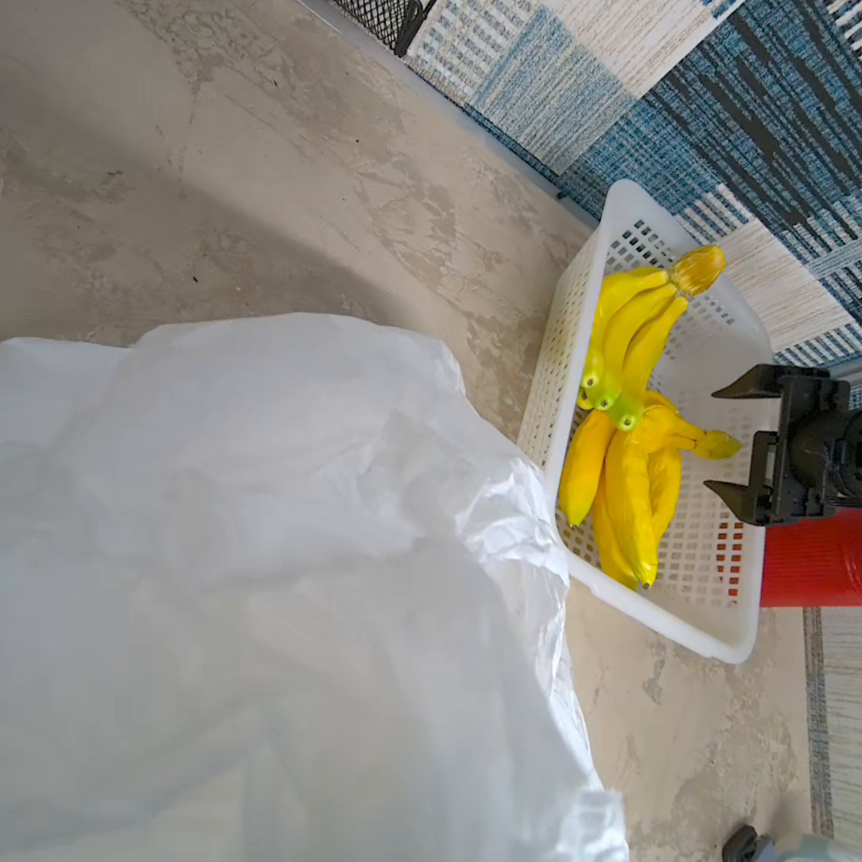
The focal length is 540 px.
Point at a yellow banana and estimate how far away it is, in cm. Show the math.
Position in the image: (587, 448)
Endpoints: (567, 520), (599, 412)
Size in the image = √((599 − 567)² + (520 − 412)²) = 113 px
Physical size ≈ 9.7 cm
Depth = focal length × physical size / size in the image = 540 × 9.7 / 113 = 46.4 cm
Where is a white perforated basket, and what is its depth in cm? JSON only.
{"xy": [700, 602], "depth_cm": 51.8}
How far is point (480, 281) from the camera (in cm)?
51.5
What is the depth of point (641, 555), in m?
0.47
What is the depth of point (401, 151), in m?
0.49
